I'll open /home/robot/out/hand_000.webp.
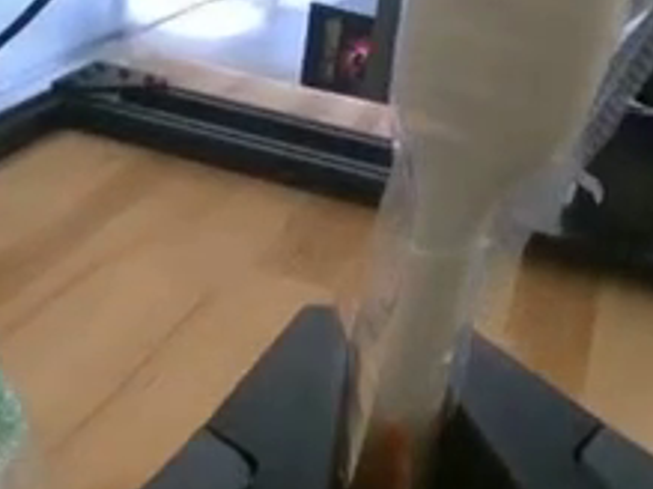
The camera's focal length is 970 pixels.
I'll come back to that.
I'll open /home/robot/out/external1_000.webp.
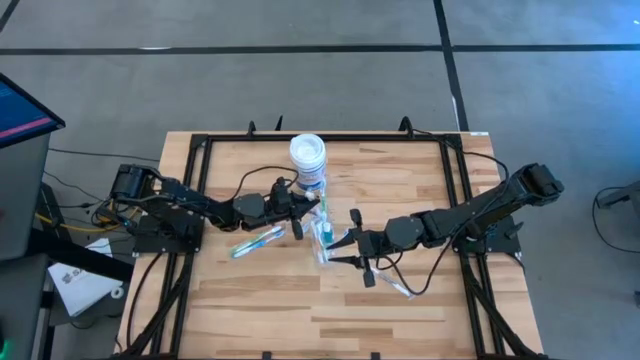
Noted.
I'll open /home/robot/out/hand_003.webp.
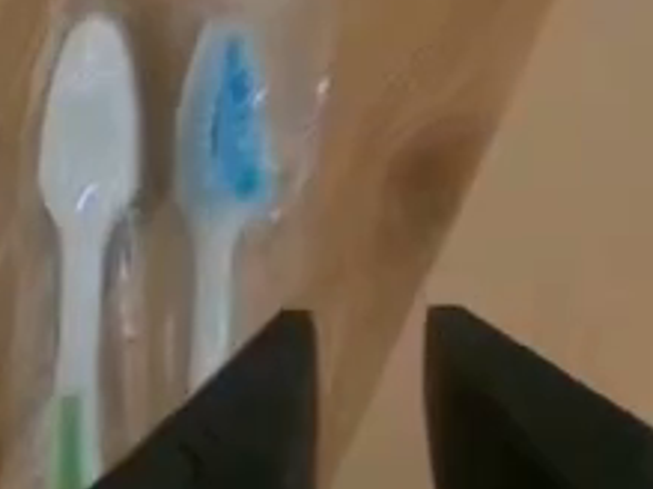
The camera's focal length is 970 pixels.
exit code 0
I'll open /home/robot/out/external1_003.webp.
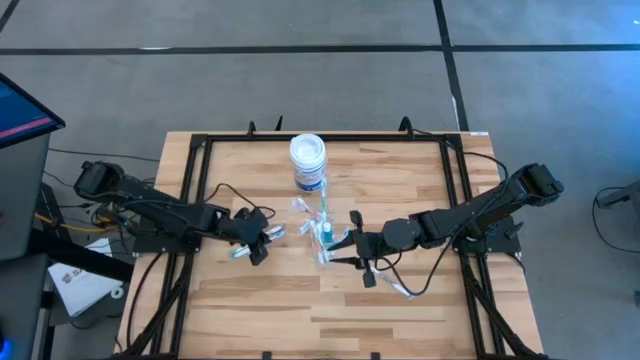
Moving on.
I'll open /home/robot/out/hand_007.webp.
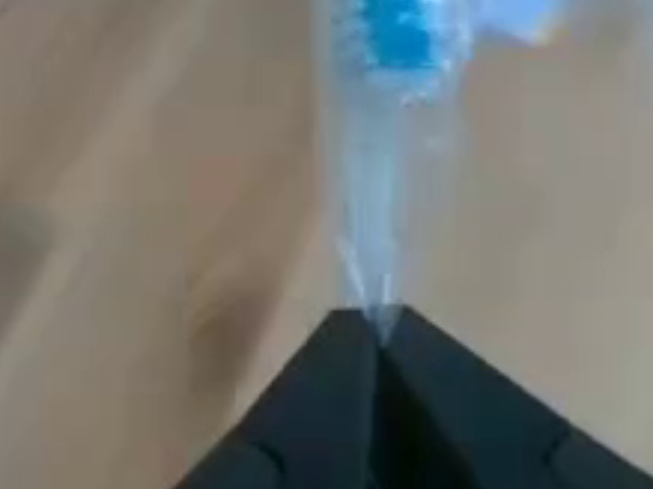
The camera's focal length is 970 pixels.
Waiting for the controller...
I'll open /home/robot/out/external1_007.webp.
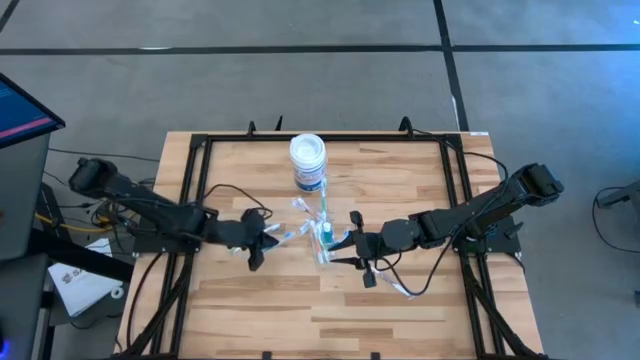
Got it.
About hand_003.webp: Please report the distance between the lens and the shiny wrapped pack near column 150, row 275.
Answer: 14.8 centimetres
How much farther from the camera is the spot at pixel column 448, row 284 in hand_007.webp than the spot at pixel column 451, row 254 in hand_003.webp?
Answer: 4.2 centimetres
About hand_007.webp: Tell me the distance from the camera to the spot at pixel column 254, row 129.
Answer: 20.1 centimetres
